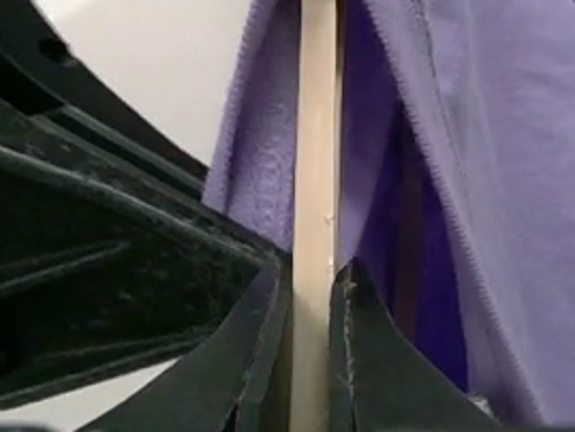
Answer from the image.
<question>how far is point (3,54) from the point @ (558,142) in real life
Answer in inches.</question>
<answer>Straight line: 5.4in.</answer>
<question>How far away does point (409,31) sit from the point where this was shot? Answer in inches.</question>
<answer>Depth: 6.6in.</answer>
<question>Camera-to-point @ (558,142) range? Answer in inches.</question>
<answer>About 8.5in.</answer>
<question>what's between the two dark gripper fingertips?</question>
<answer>A long, narrow, pale beige strip is between the fingertips.</answer>
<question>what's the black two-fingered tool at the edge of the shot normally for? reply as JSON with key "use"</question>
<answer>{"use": "gripping and holding objects"}</answer>
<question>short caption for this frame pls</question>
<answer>Gripper at a beige strip by purple fabric</answer>
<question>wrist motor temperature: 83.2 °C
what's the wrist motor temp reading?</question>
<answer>The wrist motor temperature reads 83.2 °C.</answer>
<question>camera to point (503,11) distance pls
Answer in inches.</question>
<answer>Roughly 8.3in from the viewpoint.</answer>
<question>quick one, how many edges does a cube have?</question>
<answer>12 edges</answer>
